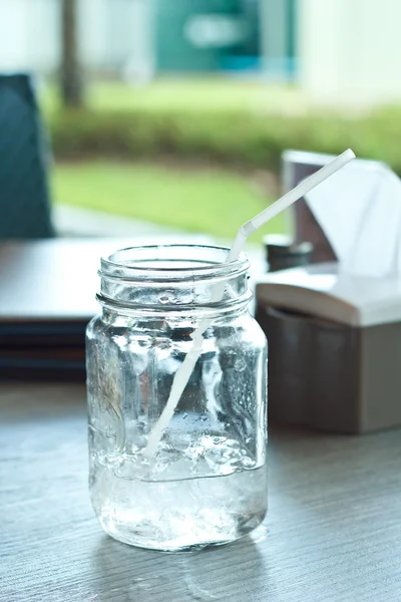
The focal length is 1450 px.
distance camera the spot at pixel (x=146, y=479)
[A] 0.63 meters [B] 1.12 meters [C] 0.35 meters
A
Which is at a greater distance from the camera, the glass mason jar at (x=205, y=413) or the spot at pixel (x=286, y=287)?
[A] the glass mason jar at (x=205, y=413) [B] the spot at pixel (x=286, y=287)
B
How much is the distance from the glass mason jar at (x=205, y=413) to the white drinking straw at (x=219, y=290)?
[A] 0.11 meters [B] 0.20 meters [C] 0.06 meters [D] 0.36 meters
C
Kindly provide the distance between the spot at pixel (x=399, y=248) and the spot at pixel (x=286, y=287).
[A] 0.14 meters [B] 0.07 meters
B
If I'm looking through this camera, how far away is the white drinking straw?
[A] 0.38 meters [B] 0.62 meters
B
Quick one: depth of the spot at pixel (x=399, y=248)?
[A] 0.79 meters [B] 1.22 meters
A
